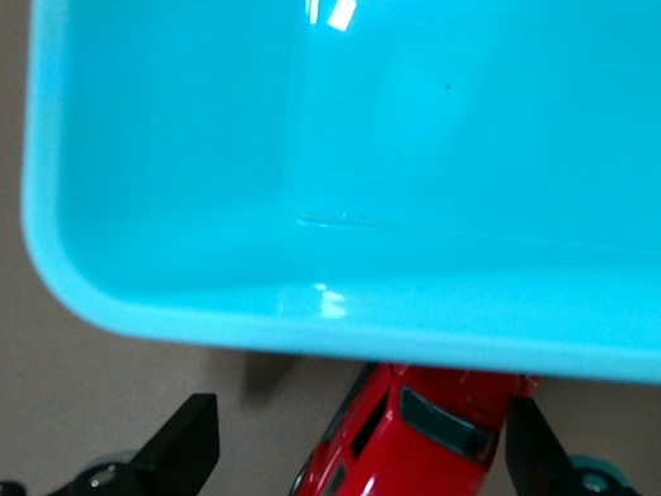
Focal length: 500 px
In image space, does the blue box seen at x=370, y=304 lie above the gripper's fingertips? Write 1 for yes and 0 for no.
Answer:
1
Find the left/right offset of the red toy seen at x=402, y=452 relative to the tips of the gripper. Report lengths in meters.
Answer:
right: 0.012
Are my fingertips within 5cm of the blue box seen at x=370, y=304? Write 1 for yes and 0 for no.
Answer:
0
